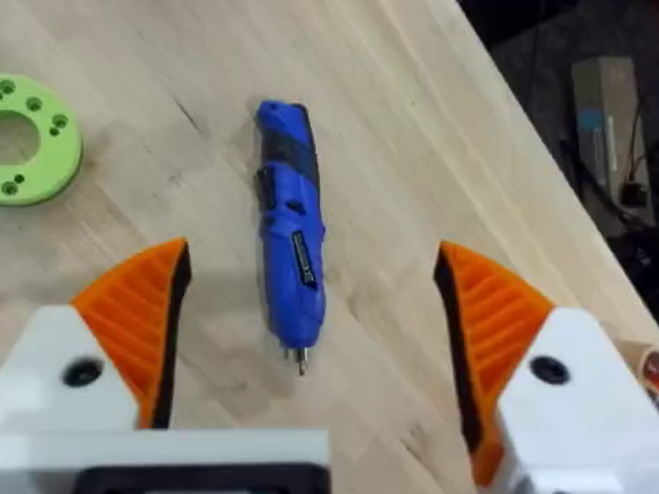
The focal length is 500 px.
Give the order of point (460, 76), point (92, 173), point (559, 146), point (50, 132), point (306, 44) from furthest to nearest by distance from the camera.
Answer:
point (559, 146), point (460, 76), point (306, 44), point (92, 173), point (50, 132)

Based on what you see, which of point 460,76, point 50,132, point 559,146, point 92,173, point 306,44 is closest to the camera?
point 50,132

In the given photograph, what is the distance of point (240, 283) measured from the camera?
42.6cm

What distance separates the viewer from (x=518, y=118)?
523 millimetres

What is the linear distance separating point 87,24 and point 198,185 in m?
0.136

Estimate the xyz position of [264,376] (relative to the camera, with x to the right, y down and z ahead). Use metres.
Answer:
(-0.059, 0.118, 0.454)

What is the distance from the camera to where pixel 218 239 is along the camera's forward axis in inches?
16.12

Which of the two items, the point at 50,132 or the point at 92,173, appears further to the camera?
the point at 92,173

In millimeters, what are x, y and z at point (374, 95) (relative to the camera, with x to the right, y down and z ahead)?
(39, -135, 446)

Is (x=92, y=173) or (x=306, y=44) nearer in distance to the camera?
(x=92, y=173)

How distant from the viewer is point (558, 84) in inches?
62.83

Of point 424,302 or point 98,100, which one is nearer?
point 98,100

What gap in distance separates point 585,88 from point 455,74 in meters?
1.359

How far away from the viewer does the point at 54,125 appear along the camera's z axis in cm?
31.5

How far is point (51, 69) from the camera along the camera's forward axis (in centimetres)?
33.2

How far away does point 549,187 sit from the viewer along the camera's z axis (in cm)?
56.2

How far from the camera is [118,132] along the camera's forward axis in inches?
14.10

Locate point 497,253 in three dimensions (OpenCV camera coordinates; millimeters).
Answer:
(180, 7, 548)

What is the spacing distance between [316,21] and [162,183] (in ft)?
0.598

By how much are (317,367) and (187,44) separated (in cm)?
30.2

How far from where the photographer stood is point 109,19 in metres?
0.342

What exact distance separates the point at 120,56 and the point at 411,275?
0.322 m

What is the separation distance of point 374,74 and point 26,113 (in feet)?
0.903
